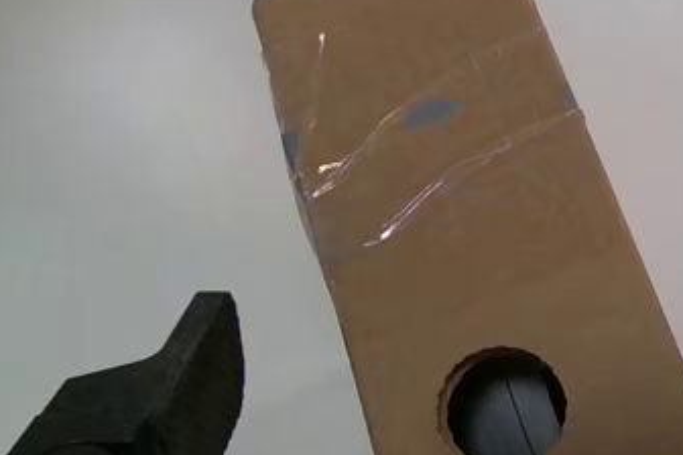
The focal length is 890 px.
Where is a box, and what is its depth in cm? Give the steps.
Position in the image: (517, 366)
Opposite edges: (358, 390), (658, 302)
Apparent size = √((658 - 358)² + (390 - 302)²) = 313 px
Real size ≈ 5.2 cm
Distance from the camera = focal length × real size / apparent size = 890 × 5.2 / 313 = 14.8 cm
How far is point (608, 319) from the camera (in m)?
0.15
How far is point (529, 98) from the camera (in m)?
0.16
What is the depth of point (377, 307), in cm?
15.1
